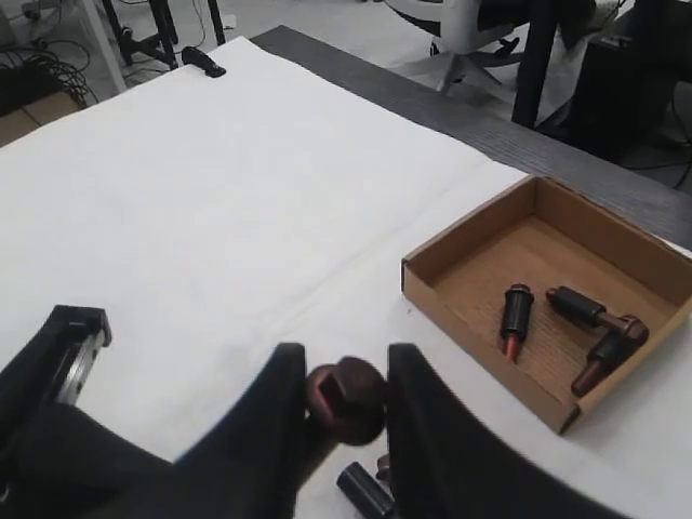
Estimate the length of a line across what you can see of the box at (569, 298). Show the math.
Physical size ≈ 15.6 cm
Opposite edges: (473, 210), (640, 363)
Apparent size = √((640 - 473)² + (363 - 210)²) = 226 px
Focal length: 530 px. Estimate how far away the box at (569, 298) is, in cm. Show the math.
Depth = focal length · physical size / apparent size = 530 · 15.6 / 226 = 36.6 cm
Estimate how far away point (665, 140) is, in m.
1.708
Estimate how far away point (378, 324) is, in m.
0.399
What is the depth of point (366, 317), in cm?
40.5
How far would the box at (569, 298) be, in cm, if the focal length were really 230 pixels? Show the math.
Depth = focal length · physical size / apparent size = 230 · 15.6 / 226 = 15.9 cm
